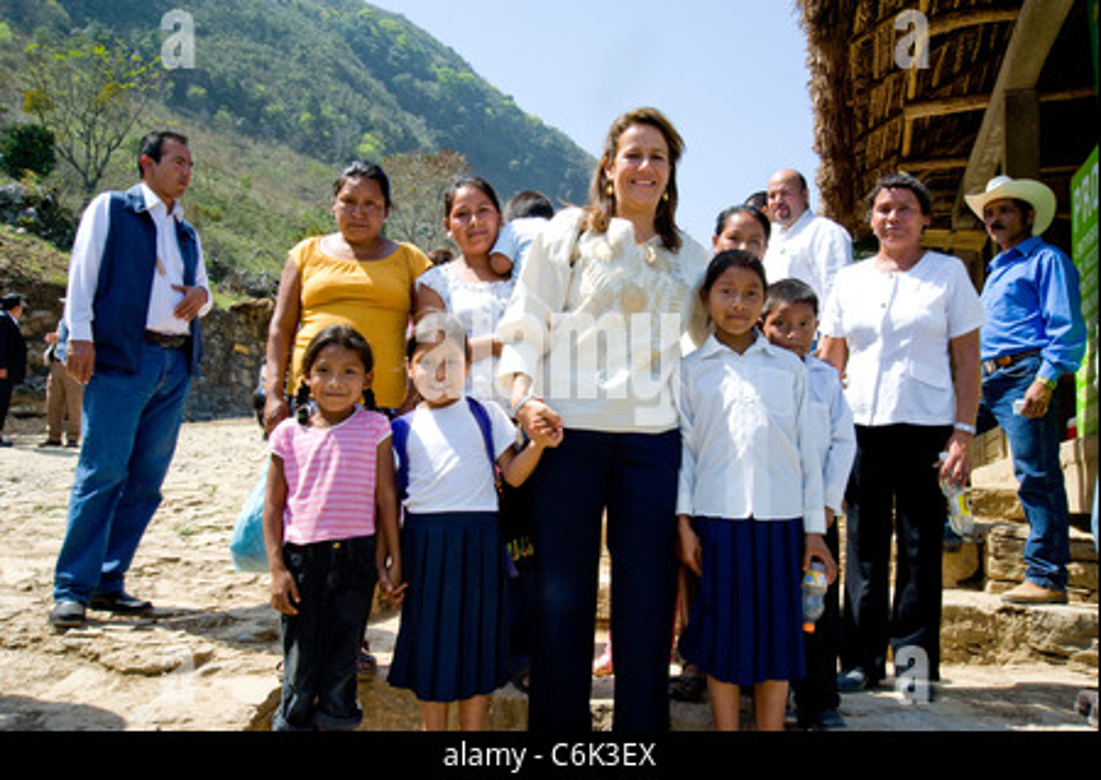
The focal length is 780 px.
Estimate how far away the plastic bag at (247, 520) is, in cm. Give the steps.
Edges: (263, 465), (265, 573)
True size ≈ 34.8 cm
Size in the image = sqrt((265 - 263)^2 + (573 - 465)^2) = 108 px
Distance = focal length * true size / size in the image = 780 * 34.8 / 108 = 251.3 cm
